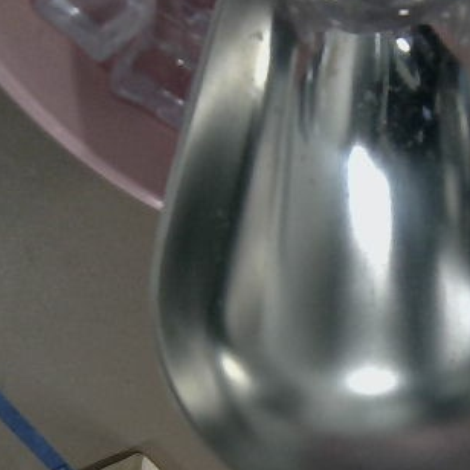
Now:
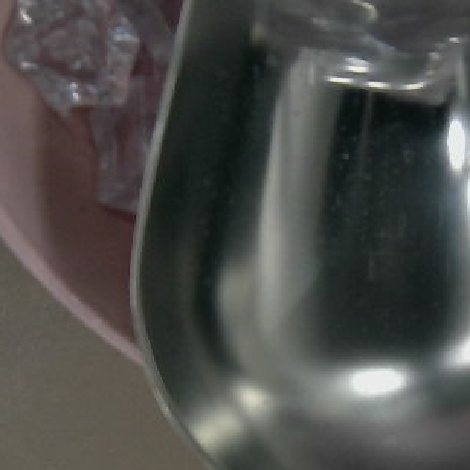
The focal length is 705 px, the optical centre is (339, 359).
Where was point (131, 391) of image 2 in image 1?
[111, 267]
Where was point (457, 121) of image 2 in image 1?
out of view
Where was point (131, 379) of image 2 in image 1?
[110, 254]
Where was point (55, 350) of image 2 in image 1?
[35, 225]
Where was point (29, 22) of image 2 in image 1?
out of view
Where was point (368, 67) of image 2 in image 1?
out of view
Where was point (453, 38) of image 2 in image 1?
out of view
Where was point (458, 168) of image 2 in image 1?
out of view
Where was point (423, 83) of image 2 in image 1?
out of view
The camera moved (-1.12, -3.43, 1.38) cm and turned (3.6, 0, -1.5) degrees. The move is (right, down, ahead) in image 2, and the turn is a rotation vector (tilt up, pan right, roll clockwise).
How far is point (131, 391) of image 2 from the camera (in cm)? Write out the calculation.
In image 1: (111, 267)
Lens distortion: small
Corrected for the turn = (111, 267) rotated by (-3.6, 0, 1.5) degrees = (114, 306)
Shift in y = 306 - 391 = -85 px
Pixels from centre = 306 - 359 = -53 px
Depth = (focal length * move down - pixels from centre * move ahead) / shift = (705 * (-3.43) - (-53) * 1.38) / (-85) = (-2418.15 - (-73.14)) / (-85) = -2345.01 / (-85) = 27.6 cm
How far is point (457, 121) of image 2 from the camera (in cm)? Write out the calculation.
In image 1: out of view, so can't triangulate
Depth by eye ≈ 12.5 cm
